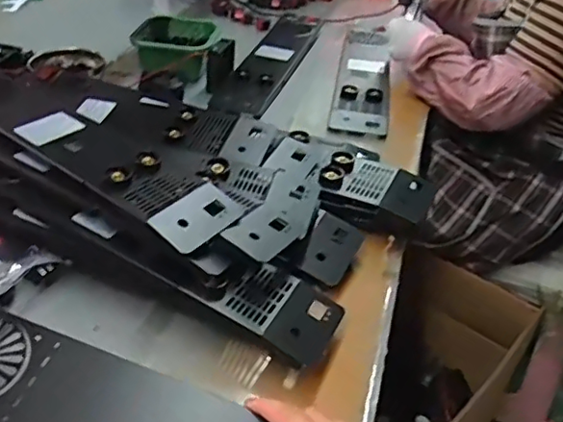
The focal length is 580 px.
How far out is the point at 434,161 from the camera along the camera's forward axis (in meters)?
1.121

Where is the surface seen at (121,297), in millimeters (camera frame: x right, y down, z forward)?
(-167, 91, 590)

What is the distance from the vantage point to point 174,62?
3.538 feet

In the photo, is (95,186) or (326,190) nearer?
(95,186)

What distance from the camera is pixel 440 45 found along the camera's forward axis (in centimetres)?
106.6

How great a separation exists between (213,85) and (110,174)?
0.484m

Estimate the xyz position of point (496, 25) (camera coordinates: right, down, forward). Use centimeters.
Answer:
(34.3, -30.0, 98.5)

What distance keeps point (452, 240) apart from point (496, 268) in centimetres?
10.9

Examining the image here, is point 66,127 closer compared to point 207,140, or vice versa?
point 66,127

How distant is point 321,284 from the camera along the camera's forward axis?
25.48 inches

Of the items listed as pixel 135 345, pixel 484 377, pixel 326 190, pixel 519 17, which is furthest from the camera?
pixel 484 377

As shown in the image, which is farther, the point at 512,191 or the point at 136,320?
the point at 512,191

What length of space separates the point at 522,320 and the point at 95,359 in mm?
897

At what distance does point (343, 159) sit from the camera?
0.784 meters

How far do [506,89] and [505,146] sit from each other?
0.581 ft

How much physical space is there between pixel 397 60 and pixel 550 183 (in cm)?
35.7

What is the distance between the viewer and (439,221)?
108.5 centimetres

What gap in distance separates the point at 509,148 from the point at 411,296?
34.0 cm

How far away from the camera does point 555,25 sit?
90.3 cm

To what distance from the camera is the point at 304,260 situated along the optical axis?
25.53 inches

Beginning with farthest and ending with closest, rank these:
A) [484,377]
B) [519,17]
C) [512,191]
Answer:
1. [484,377]
2. [512,191]
3. [519,17]

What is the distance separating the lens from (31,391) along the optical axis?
1.488 ft

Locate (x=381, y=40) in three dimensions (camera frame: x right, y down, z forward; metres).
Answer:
(0.206, -0.356, 1.246)
